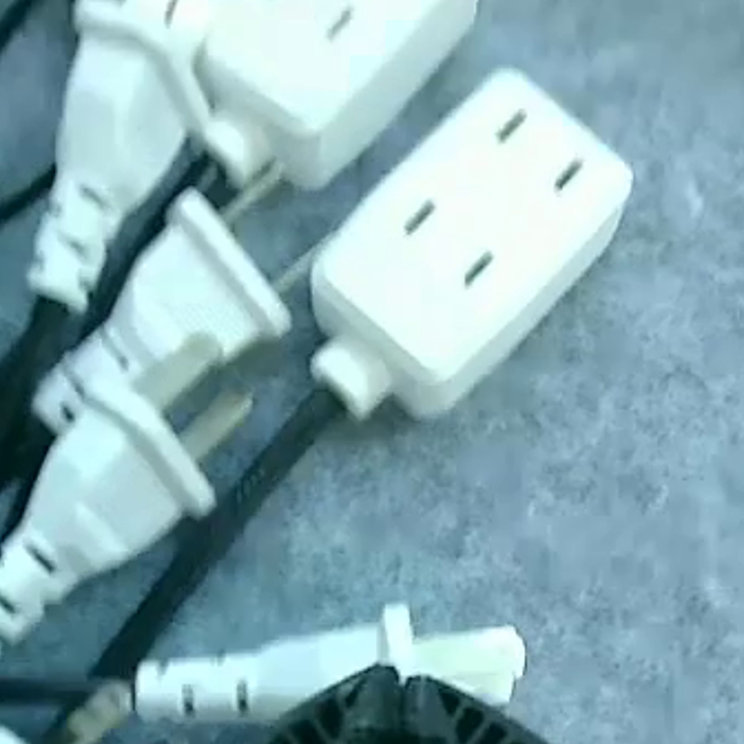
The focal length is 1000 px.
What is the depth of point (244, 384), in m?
0.159
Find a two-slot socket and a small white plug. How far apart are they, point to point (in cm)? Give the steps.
Two-slot socket: pixel (468, 242), depth ≈ 14.7 cm
Small white plug: pixel (324, 667), depth ≈ 13.0 cm
Gap across the image ≈ 6.3 cm
Depth gap = 14.7 − 13.0 = 1.7 cm
Distance = √(gap across the image² + depth gap²) = √(6.3² + 1.7²) = 6.5 cm
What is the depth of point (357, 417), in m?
0.155
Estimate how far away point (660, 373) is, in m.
0.167
